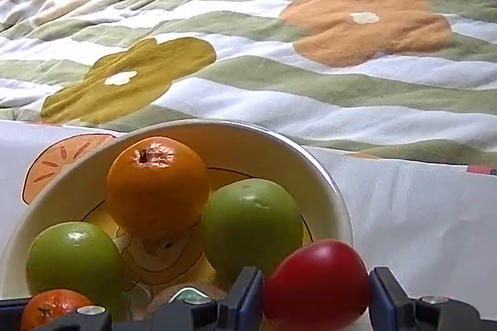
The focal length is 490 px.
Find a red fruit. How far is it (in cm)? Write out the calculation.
Location: (317, 285)
Edge pixels: (267, 319), (364, 265)
Apparent size = sqrt((364 - 267)^2 + (319 - 265)^2) = 111 px
Physical size ≈ 3.1 cm
Depth = focal length * physical size / apparent size = 490 * 3.1 / 111 = 13.7 cm
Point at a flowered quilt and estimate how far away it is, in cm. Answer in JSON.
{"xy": [339, 56], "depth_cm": 72.7}
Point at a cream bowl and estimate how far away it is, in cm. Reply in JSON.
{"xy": [339, 206], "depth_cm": 24.6}
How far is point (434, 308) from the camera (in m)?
0.10
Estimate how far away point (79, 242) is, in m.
0.22
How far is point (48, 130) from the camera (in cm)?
38.4
